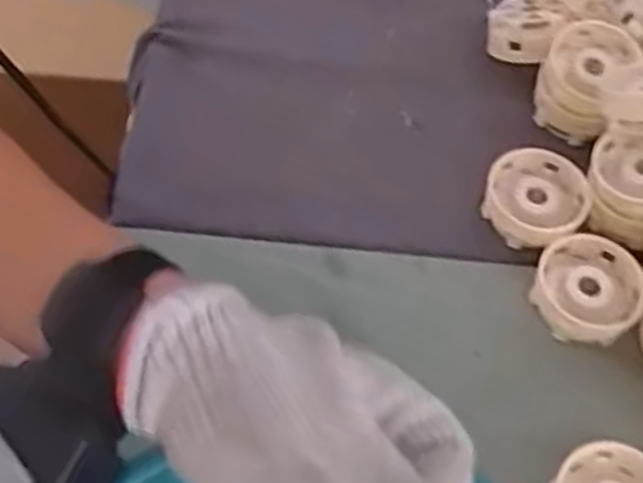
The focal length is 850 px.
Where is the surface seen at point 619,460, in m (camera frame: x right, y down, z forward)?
(0.170, 0.125, 0.482)

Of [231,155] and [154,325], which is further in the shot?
[231,155]

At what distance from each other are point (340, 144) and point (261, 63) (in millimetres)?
92

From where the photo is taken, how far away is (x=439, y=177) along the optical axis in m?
0.604

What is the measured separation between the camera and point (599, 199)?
57.0 cm

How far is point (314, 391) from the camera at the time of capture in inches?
11.82

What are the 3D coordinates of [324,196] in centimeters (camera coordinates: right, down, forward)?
(0.2, -3.2, 60.3)

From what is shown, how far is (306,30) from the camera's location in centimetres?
66.5

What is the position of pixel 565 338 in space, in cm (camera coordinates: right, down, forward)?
(15.2, 6.0, 52.9)

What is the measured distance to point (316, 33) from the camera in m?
0.663

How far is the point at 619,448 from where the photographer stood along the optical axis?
0.477m

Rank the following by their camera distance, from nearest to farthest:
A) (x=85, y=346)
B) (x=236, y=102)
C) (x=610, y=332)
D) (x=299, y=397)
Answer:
(x=299, y=397) → (x=85, y=346) → (x=610, y=332) → (x=236, y=102)

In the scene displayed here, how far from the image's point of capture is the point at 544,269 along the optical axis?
55.1 centimetres

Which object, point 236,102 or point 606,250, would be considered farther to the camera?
point 236,102

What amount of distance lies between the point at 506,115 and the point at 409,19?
4.77 inches

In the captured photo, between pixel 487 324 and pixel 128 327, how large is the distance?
27.9cm

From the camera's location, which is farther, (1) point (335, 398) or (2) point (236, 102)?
(2) point (236, 102)

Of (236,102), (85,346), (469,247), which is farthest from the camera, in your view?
(236,102)

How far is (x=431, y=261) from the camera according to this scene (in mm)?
569

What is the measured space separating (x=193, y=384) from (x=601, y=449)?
10.67 inches

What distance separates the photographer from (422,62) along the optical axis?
0.654 metres

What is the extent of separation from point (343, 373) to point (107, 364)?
10.0 cm

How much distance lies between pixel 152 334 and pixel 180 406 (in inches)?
1.14
